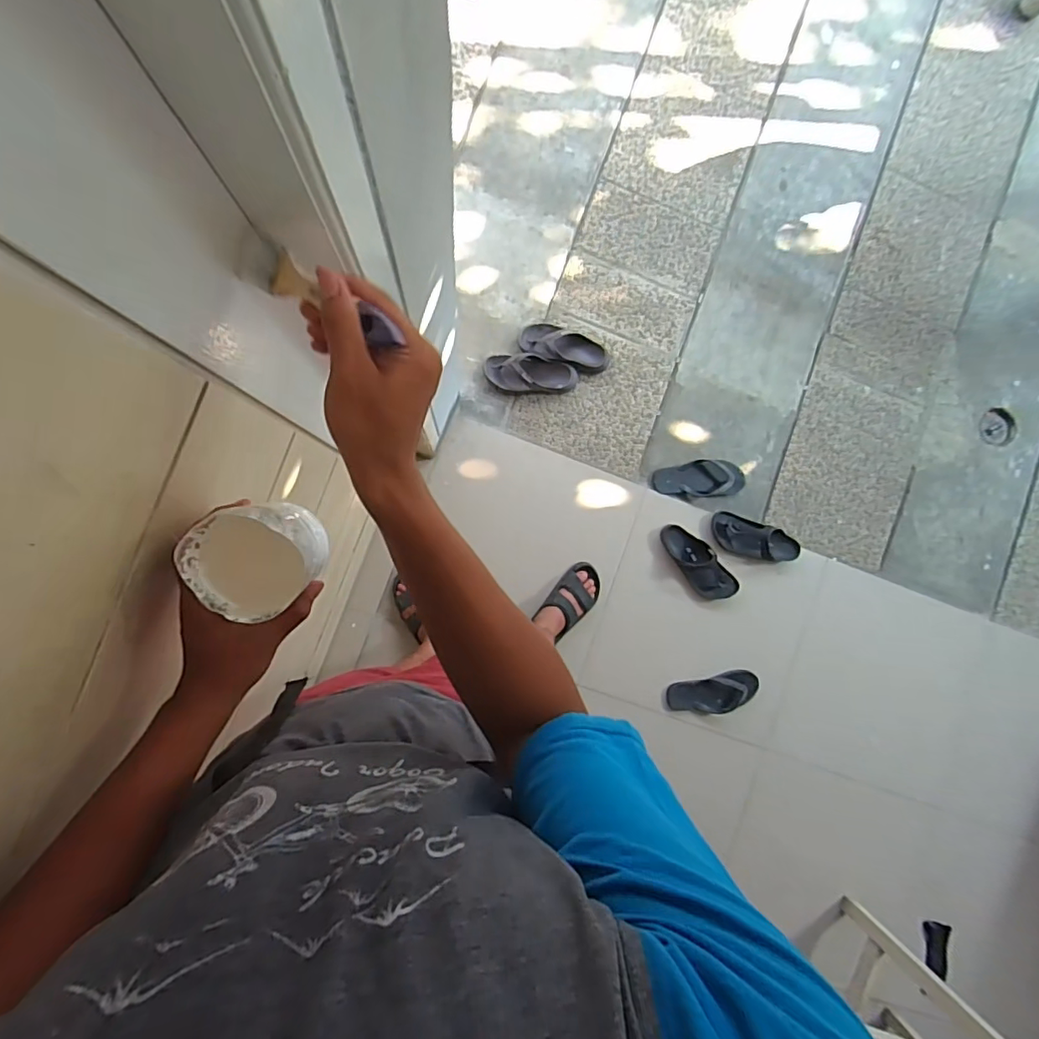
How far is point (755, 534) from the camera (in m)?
1.534
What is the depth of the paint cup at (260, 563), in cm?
43.9
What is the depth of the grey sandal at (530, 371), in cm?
153.4
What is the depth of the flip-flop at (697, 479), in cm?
158.0
